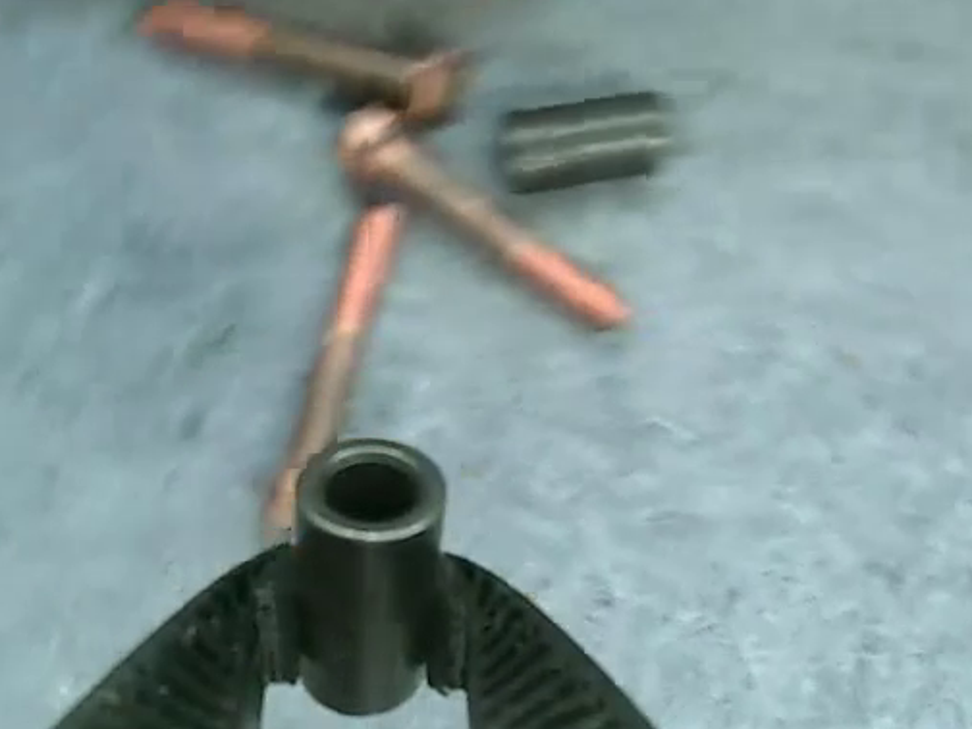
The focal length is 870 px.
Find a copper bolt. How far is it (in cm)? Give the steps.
Position in the image: (375, 151)
Edge pixels: (346, 124), (603, 327)
Apparent size = sqrt((603 - 346)**2 + (327 - 124)**2) = 328 px
Real size ~ 7.2 cm
Distance = focal length * real size / apparent size = 870 * 7.2 / 328 = 19.1 cm
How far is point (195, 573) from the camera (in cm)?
20.8
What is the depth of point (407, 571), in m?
0.105
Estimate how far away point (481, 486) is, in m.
0.204
